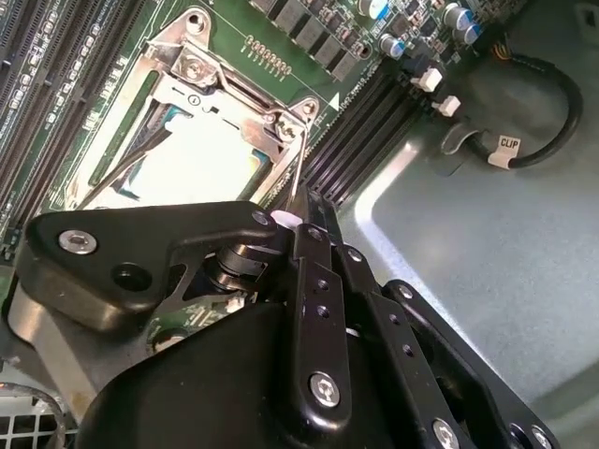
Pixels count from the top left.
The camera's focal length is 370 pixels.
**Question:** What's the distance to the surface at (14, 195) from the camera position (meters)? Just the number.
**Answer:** 0.134

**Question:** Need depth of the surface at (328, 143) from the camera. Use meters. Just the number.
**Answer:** 0.173

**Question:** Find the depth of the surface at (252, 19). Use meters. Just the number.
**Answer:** 0.128

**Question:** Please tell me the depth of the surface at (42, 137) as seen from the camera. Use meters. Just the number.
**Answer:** 0.125

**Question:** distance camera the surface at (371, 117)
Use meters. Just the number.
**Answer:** 0.172

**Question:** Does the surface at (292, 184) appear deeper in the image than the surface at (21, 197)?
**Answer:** yes

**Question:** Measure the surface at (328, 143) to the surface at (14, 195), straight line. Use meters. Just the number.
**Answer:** 0.127

